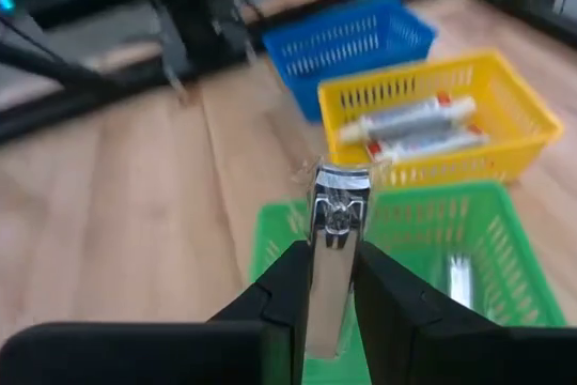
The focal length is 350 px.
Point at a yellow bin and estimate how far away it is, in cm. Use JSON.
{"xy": [514, 118], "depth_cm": 27.1}
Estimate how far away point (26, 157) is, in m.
0.429
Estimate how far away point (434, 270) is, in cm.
23.6
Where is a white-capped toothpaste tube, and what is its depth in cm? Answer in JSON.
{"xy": [433, 113], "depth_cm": 29.5}
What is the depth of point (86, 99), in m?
0.458
